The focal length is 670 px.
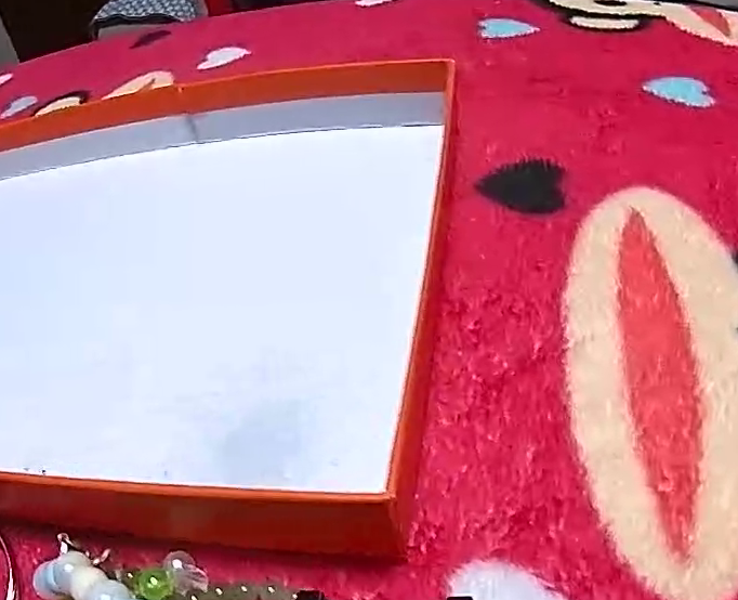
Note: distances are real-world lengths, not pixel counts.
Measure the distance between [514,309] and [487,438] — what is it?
0.149 feet

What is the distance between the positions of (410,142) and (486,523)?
16.3 cm

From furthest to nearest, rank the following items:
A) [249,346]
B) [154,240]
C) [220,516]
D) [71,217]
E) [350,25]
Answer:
[350,25]
[71,217]
[154,240]
[249,346]
[220,516]

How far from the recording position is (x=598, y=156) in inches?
9.40

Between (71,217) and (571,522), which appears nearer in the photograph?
(571,522)

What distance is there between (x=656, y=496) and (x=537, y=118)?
0.174 meters

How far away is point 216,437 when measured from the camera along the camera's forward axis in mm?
170

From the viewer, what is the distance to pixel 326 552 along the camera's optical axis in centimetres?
14.2

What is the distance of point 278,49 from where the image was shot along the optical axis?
0.371m

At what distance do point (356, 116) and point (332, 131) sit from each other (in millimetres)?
13

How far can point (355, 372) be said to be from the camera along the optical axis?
17.9cm

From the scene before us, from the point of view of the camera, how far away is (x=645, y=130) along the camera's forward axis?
0.248m

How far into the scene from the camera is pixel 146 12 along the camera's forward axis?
1209 mm

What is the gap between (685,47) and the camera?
0.310 metres

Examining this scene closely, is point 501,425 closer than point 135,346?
Yes

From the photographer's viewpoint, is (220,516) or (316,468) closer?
(220,516)

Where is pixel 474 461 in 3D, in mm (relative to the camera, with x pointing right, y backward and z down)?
(26, -156, 39)

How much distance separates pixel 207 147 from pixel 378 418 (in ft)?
0.561

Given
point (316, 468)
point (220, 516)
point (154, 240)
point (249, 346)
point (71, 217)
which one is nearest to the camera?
point (220, 516)

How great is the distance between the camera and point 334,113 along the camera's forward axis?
0.889 ft

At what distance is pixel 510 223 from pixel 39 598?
0.600 feet

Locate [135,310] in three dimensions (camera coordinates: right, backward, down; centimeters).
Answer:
(-7.8, -21.4, 0.1)

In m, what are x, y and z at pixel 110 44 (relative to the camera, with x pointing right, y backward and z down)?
(-0.200, -0.473, -0.210)
